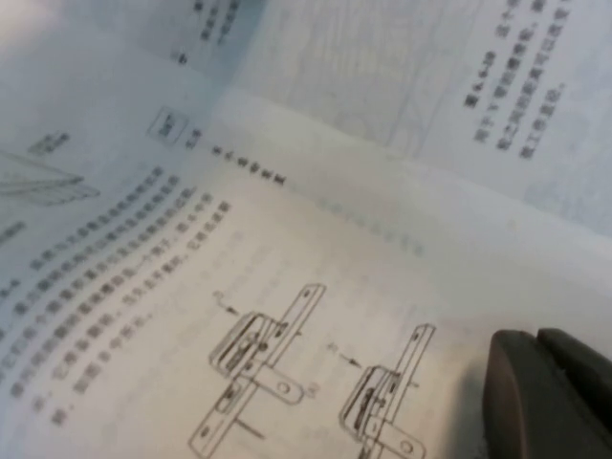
> How far does the camera sit from the spot at [493, 302] in mm? Number only.
139
> Distance of the spot at [263, 117] from the lens in mm? Number only.
172
> How far apart are the spot at [552, 349] and the spot at [542, 355] in real space, point to point in mm? Number only.
4
> What's the camera's distance to the spot at [611, 191] in mm? Number only.
138
> Let me know the depth of the spot at [552, 349]. (Unit: mm) Number only.
104
> From where this photo was taken, how far away is the spot at [524, 303] in mm? Number only.
138
> Quick check: how far is the spot at [263, 117] from the spot at [524, 303] in mm? Number only.
89
> Any idea how far the spot at [611, 191] is from the spot at [493, 302] in mm? Number only.
38
